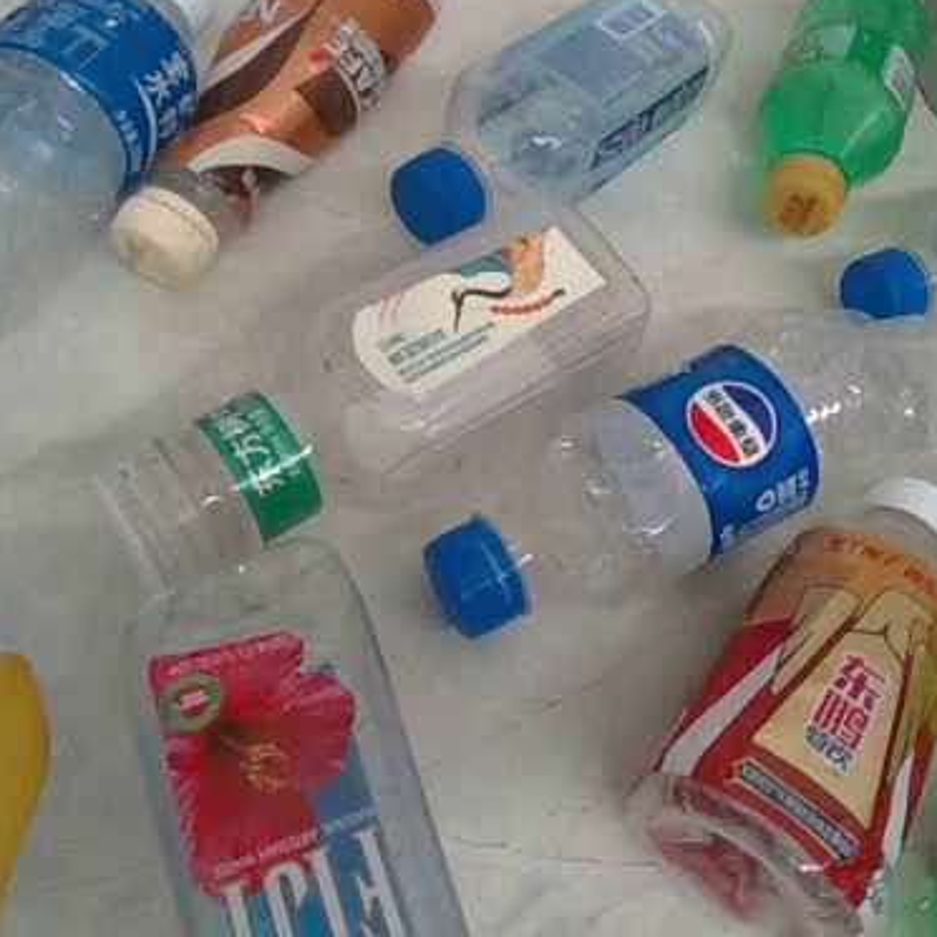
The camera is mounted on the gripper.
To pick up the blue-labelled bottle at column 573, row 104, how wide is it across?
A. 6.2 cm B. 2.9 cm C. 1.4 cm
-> A.
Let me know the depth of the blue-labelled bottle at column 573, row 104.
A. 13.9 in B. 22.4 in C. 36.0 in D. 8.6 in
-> A.
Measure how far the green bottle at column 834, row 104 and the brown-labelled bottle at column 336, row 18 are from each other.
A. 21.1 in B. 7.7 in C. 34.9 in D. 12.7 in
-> B.
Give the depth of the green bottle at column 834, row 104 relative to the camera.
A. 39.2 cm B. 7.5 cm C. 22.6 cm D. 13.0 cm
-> A.
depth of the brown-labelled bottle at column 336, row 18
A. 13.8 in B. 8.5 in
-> A.
